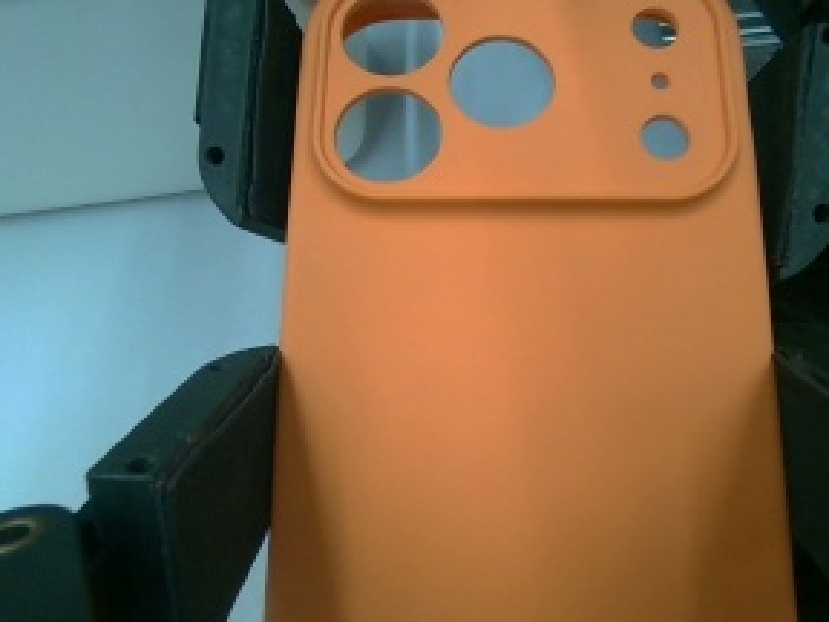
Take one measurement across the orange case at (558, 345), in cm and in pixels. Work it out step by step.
Actual span ≈ 6.8 cm
Opposite edges: (283, 345), (769, 345)
Span in pixels = 769 - 283 = 486 px
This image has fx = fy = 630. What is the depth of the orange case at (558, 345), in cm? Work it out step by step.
Depth = focal length · actual span / span in pixels = 630 · 6.8 / 486 = 8.8 cm
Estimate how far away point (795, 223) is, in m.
0.096
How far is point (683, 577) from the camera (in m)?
0.080
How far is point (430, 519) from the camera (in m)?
0.082
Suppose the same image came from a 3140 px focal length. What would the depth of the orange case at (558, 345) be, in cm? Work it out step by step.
Depth = focal length · actual span / span in pixels = 3140 · 6.8 / 486 = 43.9 cm
